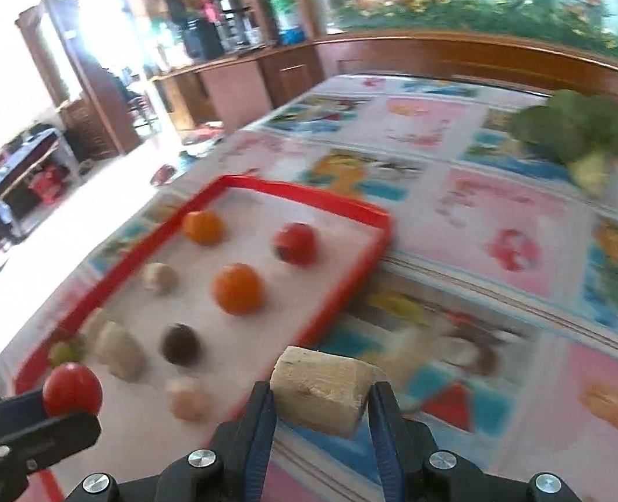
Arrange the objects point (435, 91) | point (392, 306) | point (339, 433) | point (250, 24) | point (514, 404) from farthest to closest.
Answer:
point (250, 24) > point (435, 91) > point (392, 306) > point (514, 404) > point (339, 433)

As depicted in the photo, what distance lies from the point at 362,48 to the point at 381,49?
0.267ft

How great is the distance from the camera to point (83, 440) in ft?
0.392

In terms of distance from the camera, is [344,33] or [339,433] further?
[344,33]

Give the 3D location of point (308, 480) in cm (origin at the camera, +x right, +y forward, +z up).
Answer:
(-0.1, 15.3, -11.4)

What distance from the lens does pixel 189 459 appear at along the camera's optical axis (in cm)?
7.0

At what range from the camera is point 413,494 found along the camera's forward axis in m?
0.062

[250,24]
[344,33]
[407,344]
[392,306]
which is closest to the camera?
[407,344]

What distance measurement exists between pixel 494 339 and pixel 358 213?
133 millimetres

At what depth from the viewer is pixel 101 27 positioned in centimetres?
265.9

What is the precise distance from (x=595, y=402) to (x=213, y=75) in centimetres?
174.2

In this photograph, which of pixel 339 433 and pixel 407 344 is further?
pixel 407 344

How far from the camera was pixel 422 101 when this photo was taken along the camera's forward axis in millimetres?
439

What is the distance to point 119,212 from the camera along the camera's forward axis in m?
2.284

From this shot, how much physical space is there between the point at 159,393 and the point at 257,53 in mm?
1464

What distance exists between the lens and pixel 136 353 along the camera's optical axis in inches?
8.84

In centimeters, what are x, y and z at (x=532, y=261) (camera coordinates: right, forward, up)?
(15.8, 21.8, -0.3)

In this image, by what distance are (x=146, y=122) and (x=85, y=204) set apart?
4.674ft

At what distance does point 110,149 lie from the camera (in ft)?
11.178

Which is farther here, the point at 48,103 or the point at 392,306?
the point at 48,103

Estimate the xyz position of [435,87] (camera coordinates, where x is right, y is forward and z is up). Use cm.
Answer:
(17.8, 45.7, 24.1)

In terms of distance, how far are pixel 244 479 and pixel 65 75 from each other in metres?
4.727

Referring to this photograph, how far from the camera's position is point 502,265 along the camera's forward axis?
0.222m
